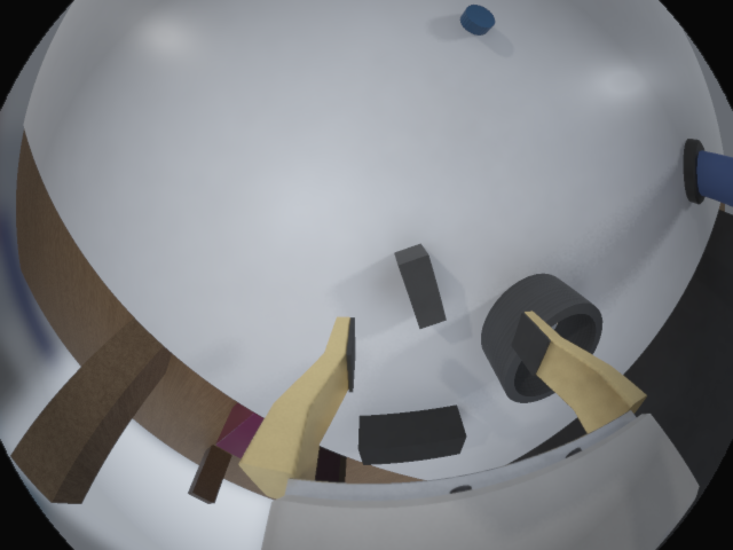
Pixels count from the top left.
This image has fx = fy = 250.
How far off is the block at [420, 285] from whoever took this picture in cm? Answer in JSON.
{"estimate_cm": 13.9}

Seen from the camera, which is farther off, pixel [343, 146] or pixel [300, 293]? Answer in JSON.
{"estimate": "pixel [300, 293]"}

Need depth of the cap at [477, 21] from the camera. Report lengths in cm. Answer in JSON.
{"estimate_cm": 8.2}

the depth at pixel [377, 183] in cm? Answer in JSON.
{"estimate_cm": 13.8}

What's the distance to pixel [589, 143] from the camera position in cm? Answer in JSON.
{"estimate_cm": 11.6}

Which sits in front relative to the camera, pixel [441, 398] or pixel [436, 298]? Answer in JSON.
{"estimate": "pixel [436, 298]"}

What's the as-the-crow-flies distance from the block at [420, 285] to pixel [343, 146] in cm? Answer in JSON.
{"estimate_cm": 9.2}

